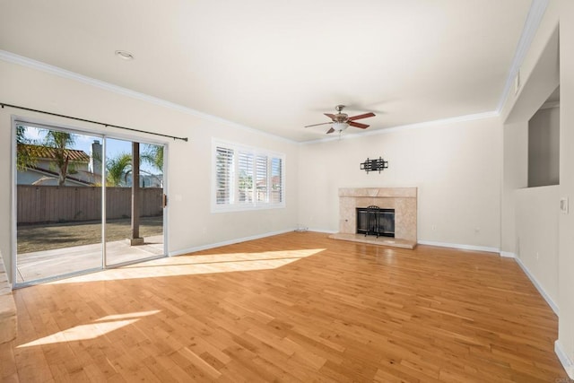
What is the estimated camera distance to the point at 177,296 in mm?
2928

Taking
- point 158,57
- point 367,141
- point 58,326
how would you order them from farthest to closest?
point 367,141 > point 158,57 > point 58,326

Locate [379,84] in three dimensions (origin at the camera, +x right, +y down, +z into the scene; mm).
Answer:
(1478, -1699, 3891)

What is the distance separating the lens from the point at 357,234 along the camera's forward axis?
674cm

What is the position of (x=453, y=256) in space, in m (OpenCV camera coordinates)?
(3.21, 1.26, 4.71)

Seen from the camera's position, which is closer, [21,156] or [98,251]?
[21,156]

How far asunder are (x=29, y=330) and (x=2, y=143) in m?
2.33

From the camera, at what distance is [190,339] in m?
2.07

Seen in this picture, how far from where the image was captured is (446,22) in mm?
2477

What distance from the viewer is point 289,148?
7852 mm

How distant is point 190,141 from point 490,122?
6331 mm

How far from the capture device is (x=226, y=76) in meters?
3.66

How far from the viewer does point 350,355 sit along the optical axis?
1.86 m

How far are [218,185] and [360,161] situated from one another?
3.93m

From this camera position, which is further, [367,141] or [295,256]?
[367,141]

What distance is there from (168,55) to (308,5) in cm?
189

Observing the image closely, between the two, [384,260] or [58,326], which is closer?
[58,326]

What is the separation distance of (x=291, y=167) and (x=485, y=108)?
4972 mm

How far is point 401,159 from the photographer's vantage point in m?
6.23

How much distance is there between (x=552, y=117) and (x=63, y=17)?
747 centimetres

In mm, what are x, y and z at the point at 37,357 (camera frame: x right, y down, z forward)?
(-1889, 1255, 1849)

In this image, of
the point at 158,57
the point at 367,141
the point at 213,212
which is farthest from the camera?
the point at 367,141

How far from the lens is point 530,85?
9.69 feet
